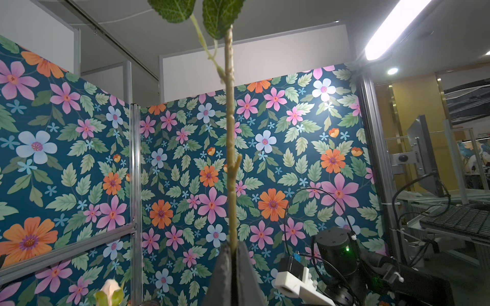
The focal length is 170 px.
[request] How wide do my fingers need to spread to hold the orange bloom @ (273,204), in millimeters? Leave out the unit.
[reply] 104
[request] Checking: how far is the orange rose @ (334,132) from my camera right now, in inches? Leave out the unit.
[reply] 26.1
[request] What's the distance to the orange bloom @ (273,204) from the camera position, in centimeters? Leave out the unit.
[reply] 68.6
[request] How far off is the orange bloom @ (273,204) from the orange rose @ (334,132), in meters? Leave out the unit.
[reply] 0.358
